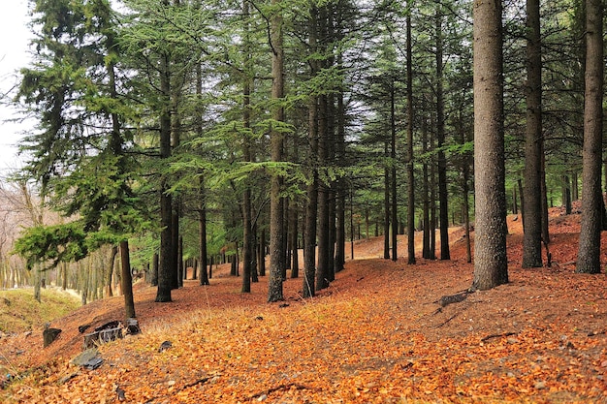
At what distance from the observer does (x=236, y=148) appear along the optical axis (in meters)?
14.2

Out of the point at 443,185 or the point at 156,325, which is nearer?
the point at 156,325

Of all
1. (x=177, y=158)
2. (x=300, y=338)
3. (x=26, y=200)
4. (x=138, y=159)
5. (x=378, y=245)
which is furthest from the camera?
(x=378, y=245)

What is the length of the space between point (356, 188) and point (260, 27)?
6244 millimetres

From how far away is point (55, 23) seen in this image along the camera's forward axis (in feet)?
33.2

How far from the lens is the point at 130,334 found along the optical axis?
354 inches

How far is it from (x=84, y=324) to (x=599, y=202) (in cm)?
1668

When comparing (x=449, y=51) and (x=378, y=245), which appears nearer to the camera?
(x=449, y=51)

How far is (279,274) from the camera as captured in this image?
40.0 feet

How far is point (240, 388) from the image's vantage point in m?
5.25

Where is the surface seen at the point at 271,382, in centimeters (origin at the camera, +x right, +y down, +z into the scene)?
(-44, 252, 524)

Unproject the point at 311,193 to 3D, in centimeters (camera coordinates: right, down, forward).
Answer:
(28, -30, 1270)

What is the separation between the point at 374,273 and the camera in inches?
622

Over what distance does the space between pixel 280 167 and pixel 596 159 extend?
757cm

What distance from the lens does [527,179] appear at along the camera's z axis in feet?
33.8

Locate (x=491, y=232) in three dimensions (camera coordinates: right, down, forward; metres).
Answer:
(3.61, 0.58, 7.20)

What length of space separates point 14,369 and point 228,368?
4974 mm

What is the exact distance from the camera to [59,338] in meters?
13.6

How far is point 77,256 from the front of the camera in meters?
9.38

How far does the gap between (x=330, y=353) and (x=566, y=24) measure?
19992 millimetres

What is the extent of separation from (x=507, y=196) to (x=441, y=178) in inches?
1132

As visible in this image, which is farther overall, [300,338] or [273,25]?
[273,25]

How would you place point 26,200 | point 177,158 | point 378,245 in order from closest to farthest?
point 177,158, point 26,200, point 378,245
